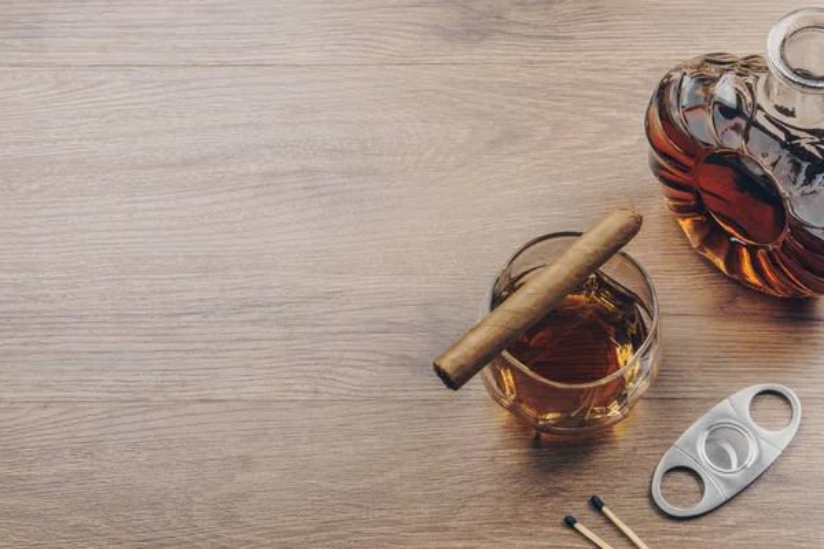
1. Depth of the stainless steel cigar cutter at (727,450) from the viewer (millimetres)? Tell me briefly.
Estimated at 785 millimetres.
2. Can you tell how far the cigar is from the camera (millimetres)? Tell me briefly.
The camera is 717 millimetres from the cigar.
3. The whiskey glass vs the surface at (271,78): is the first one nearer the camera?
Yes.
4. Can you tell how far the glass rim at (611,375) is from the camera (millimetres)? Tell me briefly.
714 millimetres, roughly.
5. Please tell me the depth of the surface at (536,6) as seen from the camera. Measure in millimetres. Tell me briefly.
I'd say 882 millimetres.
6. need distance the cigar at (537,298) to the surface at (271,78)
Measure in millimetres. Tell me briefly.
~240 millimetres
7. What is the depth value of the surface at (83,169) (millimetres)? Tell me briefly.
The depth is 858 millimetres.
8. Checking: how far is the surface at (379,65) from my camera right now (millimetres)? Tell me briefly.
Looks like 874 millimetres.
